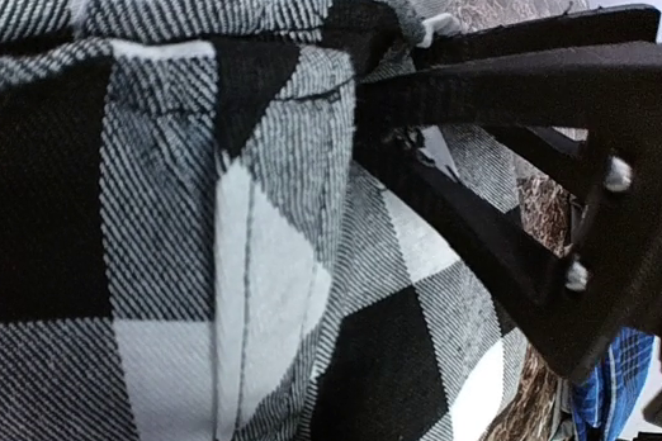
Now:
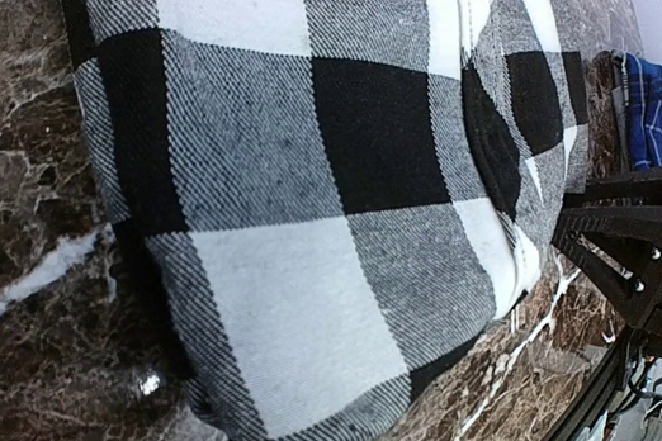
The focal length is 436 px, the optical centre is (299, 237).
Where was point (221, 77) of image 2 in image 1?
out of view
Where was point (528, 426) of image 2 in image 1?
out of view
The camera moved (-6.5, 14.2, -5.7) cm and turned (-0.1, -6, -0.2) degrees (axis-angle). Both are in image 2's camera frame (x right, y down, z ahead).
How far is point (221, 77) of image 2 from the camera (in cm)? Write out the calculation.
In image 1: out of view, so can't triangulate
Estimated depth: about 8.8 cm
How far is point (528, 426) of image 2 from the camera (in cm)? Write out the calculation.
In image 1: out of view, so can't triangulate
Estimated depth: about 24.1 cm
